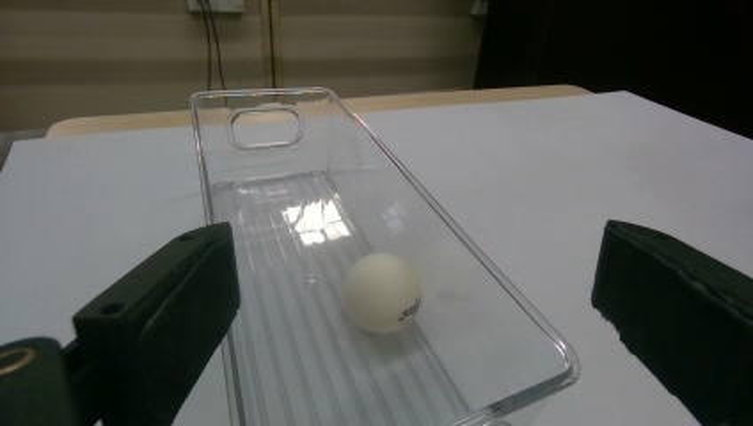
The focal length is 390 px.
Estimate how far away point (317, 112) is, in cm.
29.9
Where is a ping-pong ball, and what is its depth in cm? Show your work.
Pixel: (382, 284)
Endpoints: (381, 254), (381, 332)
Size in the image = 332 - 254 = 78 px
Actual size: about 3.8 cm
Depth = focal length * actual size / size in the image = 390 * 3.8 / 78 = 19.0 cm
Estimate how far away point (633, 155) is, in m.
0.430
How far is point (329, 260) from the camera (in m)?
0.249
